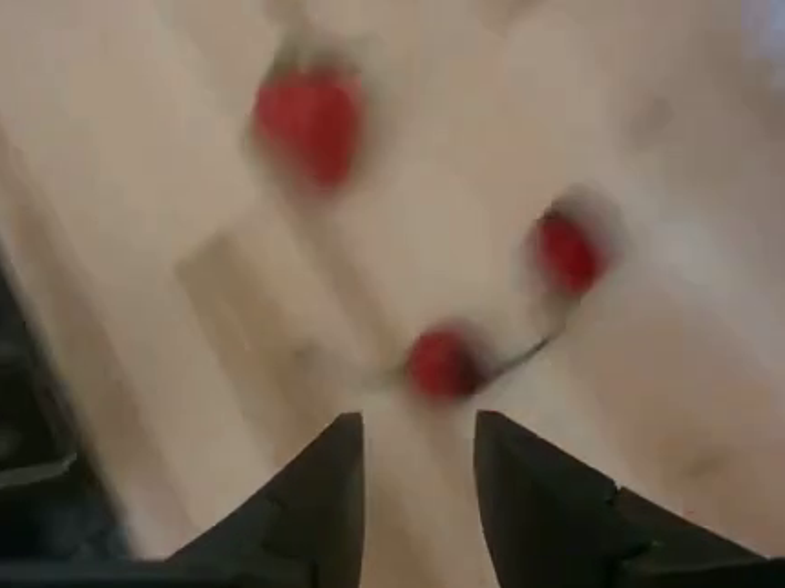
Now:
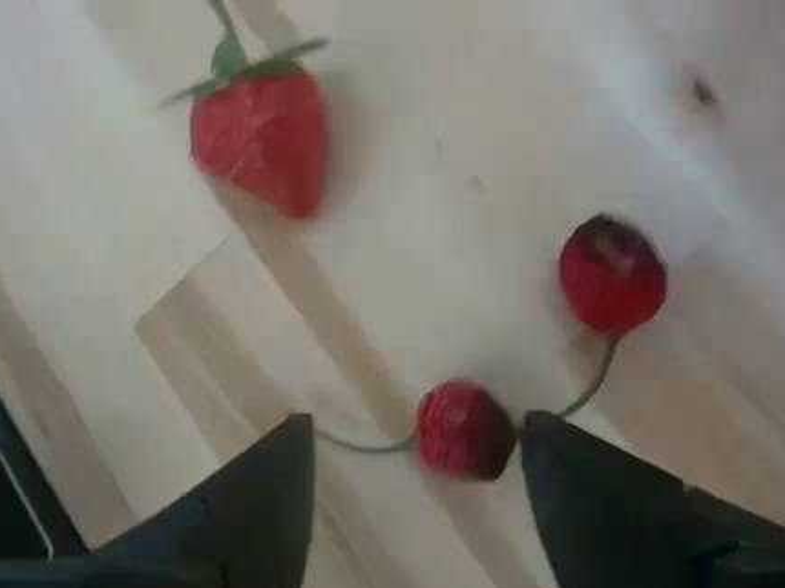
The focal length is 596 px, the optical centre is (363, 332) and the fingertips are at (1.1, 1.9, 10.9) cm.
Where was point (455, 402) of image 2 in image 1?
[438, 347]
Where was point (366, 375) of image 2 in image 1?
[367, 319]
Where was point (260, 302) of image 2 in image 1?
[285, 255]
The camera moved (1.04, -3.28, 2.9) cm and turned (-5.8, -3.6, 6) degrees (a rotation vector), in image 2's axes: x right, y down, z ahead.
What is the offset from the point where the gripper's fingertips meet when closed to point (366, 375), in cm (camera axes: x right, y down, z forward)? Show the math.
In image 1: (367, 319)
Lens distortion: small
Corrected for the turn = (367, 319) rotated by (5.8, 3.6, -6) degrees = (400, 256)
Parallax in y = 256 − 375 = -119 px
Pixels from centre = 256 − 332 = -76 px
Depth = (focal length × move down − pixels from centre × move ahead) ÷ parallax = (596 × (-3.28) − (-76) × 2.9) ÷ (-119) = (-1954.88 − (-220.4)) ÷ (-119) = -1734.48 ÷ (-119) = 14.6 cm
Right of the camera = (x − centre x) × depth ÷ focal length = (366 − 363) × 14.6 ÷ 596 = 0.1 cm
Down from the camera = (y − centre y) × depth ÷ focal length = (375 − 332) × 14.6 ÷ 596 = 1.1 cm
Offset = (right, down, depth) − fingertips = (0.1, 1.1, 14.6) − (1.1, 1.9, 10.9) = (-1.0, -0.8, 3.7) cm
Is that point where the fingertips would close? no
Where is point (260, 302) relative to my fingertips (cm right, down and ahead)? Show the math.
In image 1: (285, 255)
Lens distortion: small
Corrected for the turn = (285, 255) rotated by (5.8, 3.6, -6) degrees = (311, 200)
Parallax in y = 200 − 302 = -102 px
Pixels from centre = 200 − 332 = -132 px
Depth = (focal length × move down − pixels from centre × move ahead) ÷ parallax = (596 × (-3.28) − (-132) × 2.9) ÷ (-102) = (-1954.88 − (-382.8)) ÷ (-102) = -1572.08 ÷ (-102) = 15.4 cm
Right of the camera = (x − centre x) × depth ÷ focal length = (260 − 363) × 15.4 ÷ 596 = -2.7 cm
Down from the camera = (y − centre y) × depth ÷ focal length = (302 − 332) × 15.4 ÷ 596 = -0.8 cm
Offset = (right, down, depth) − fingertips = (-2.7, -0.8, 15.4) − (1.1, 1.9, 10.9) = (-3.8, -2.7, 4.5) cm
Is that point where the fingertips would close? no
